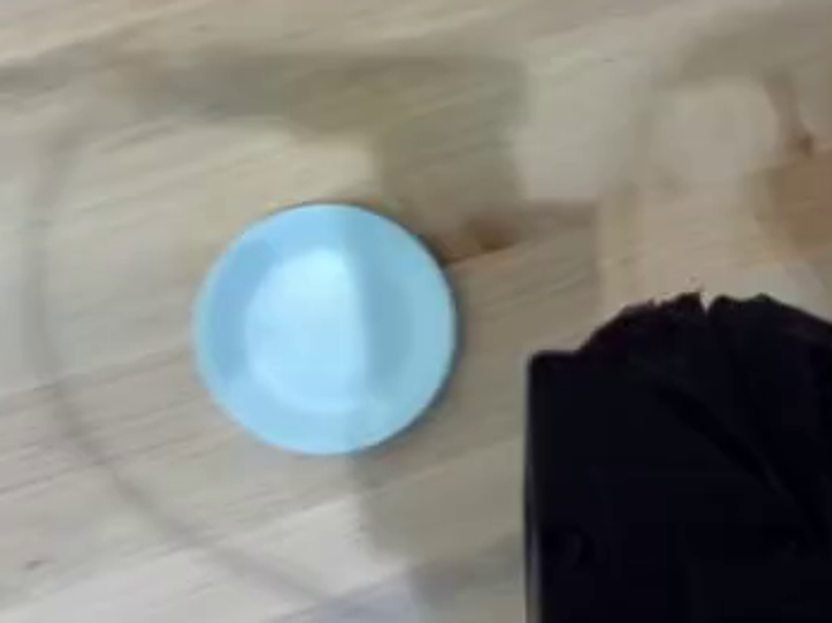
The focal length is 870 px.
Prompt: depth from camera for the pale blue plate
Response: The z-distance from the camera to the pale blue plate is 402 millimetres.

Prompt: Looking at the picture, what's the actual width of the pale blue plate?
Response: Side to side, the width of the pale blue plate is about 118 millimetres.

